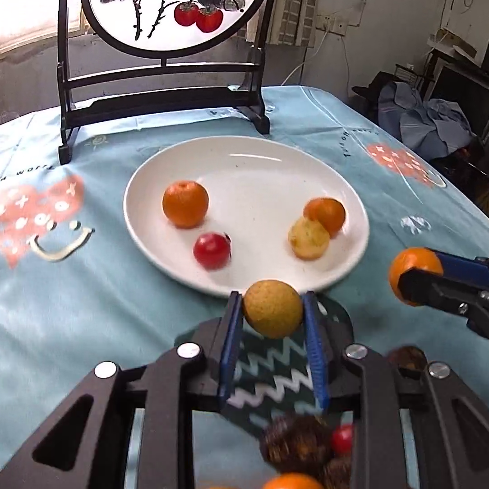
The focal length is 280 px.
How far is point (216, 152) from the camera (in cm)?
35.9
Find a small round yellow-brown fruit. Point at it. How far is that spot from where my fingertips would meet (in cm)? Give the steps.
Where the fingertips would meet: at (270, 300), depth: about 13.1 cm
Small round yellow-brown fruit: at (272, 314), depth: about 10.8 cm
Ahead = object depth - fingertip depth = 10.8 - 13.1 = -2.3 cm
Right of the fingertips: about 0.1 cm
Down from the fingertips: about 0.0 cm
Distance = sqrt(ahead^2 + right^2 + down^2) = sqrt((-2.3)^2 + 0.1^2 + 0.0^2) = 2.3 cm
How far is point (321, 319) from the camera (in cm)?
9.9
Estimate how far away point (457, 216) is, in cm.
37.9
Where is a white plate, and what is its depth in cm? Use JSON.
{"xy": [253, 159], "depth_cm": 37.3}
